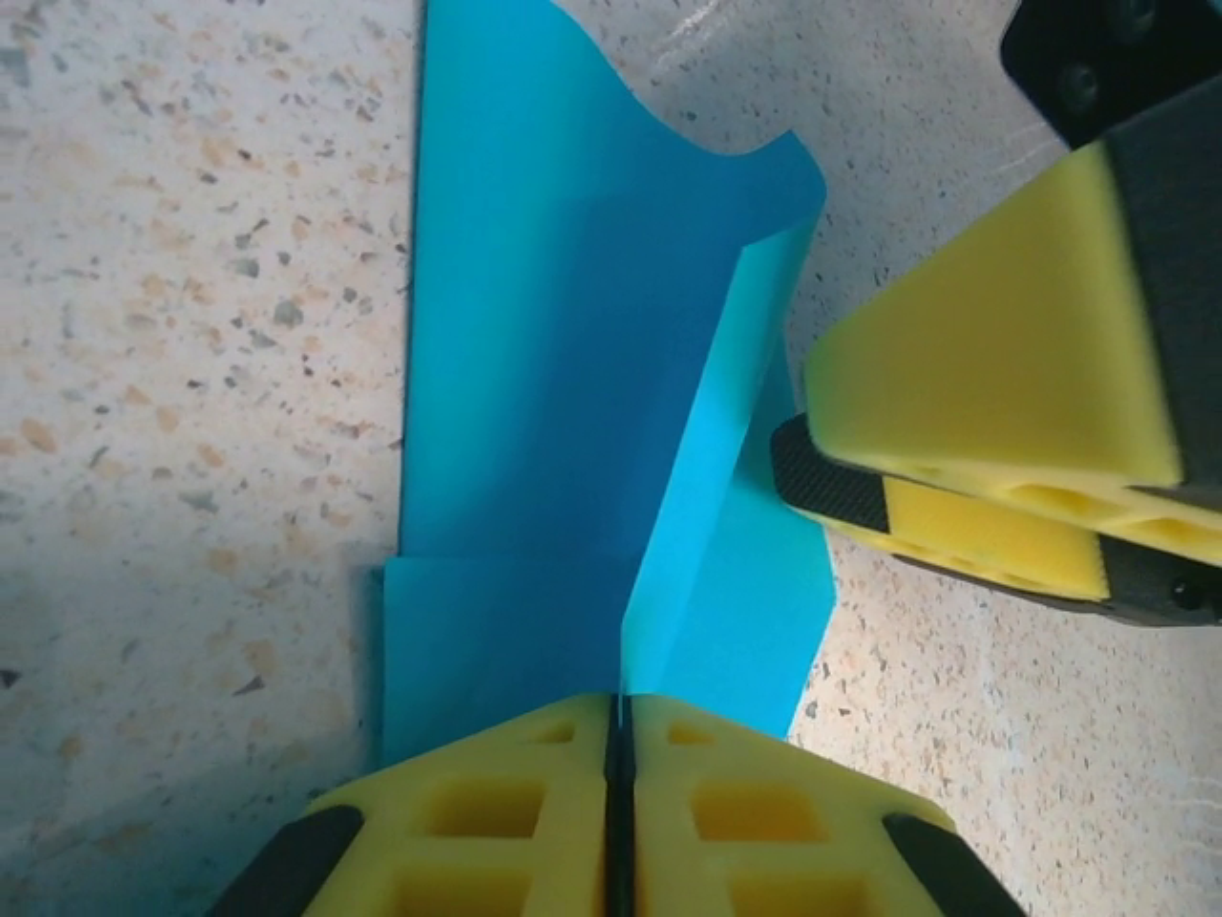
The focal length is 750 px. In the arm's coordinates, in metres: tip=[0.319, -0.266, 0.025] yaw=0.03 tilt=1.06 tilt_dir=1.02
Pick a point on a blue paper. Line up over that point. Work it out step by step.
Blue paper: pixel (583, 239)
Where the gripper would land: (544, 730)
Error right in the picture ≈ 0.002 m
Error up in the picture ≈ 0.081 m
Picture right, in the arm's axes = (cos(yaw), sin(yaw)) = (cos(0.03), sin(0.03)) = (1.000, 0.030)
Picture up, in the arm's axes = (-sin(yaw), cos(yaw)) = (-0.030, 1.000)
Move = error right × picture right + error up × picture up = 0.002 × (1.000, 0.030) + 0.081 × (-0.030, 1.000) = (0.000, 0.081) m
Target = tip + move = (0.319, -0.266) + (0.000, 0.081) = (0.319, -0.185) m
Length of the move = √(0.000² + 0.081²) = 0.081 m
Lined up to begin with (within 0.02 m)? 0.081 ≥ 0.02, so no
